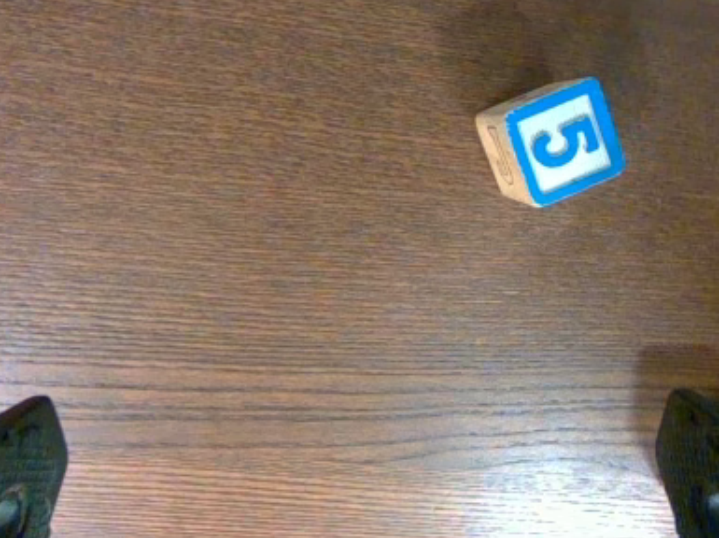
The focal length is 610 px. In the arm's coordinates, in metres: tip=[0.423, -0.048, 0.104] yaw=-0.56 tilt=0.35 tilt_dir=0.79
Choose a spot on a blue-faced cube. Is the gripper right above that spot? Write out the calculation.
Blue-faced cube: at (548, 137)
Where the gripper would land: (336, 275)
Gap right in the image ≈ 0.060 m
Gap up in the image ≈ 0.047 m
Image right, in the arm's axes = (cos(yaw), sin(yaw)) = (cos(-0.56), sin(-0.56)) = (0.847, -0.531)
Image up, in the arm's axes = (-sin(yaw), cos(yaw)) = (0.531, 0.847)
Move = gap right * image right + gap up * image up = 0.060 * (0.847, -0.531) + 0.047 * (0.531, 0.847) = (0.076, 0.008) m
Goal = tip + move = (0.423, -0.048) + (0.076, 0.008) = (0.499, -0.040) m
Distance to move = sqrt(0.076^2 + 0.008^2) = 0.076 m
Lined up (within 0.02 m)? 0.076 >= 0.02, so no
